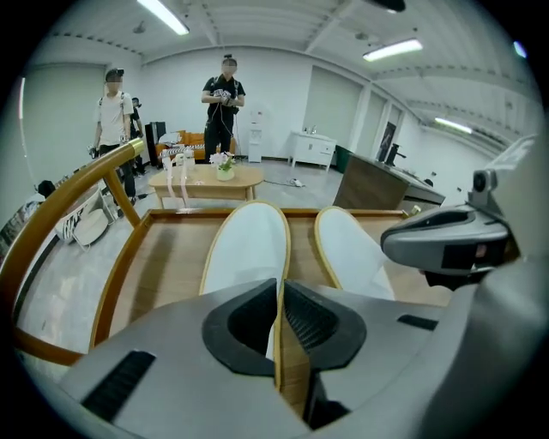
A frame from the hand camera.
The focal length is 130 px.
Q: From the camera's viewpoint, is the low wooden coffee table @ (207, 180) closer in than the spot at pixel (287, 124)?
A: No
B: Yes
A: B
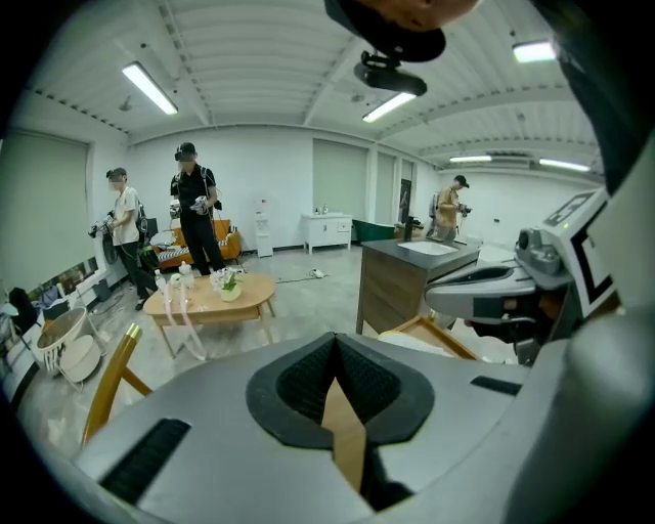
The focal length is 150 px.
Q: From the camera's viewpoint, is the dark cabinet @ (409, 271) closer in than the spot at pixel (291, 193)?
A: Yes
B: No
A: A
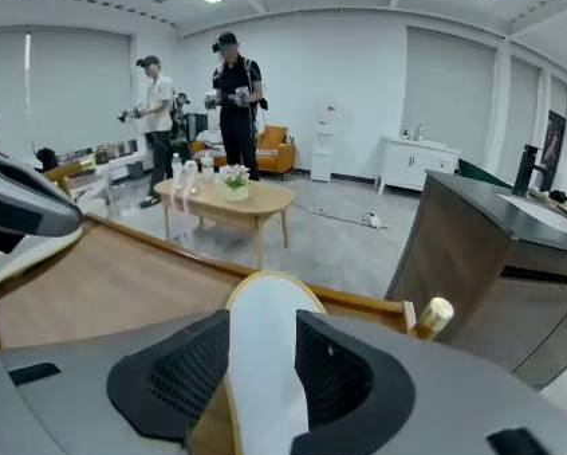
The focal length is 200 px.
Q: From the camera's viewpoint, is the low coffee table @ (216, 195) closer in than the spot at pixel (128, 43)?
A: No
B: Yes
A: B
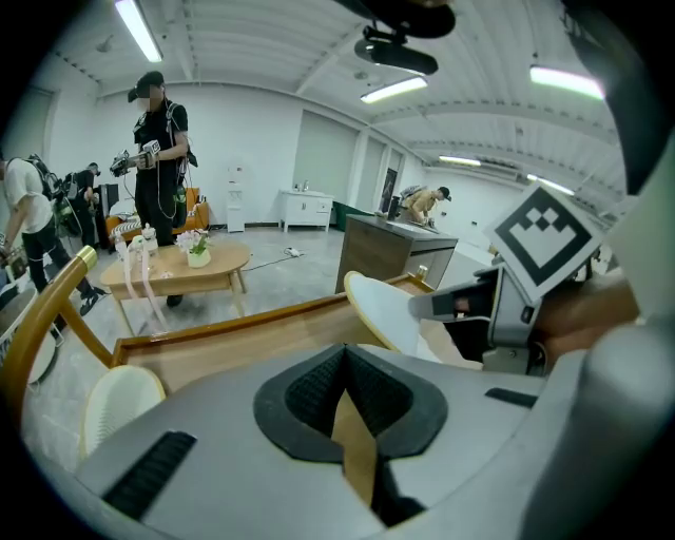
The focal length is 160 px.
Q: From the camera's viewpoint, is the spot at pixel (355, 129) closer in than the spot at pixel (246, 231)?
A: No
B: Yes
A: A
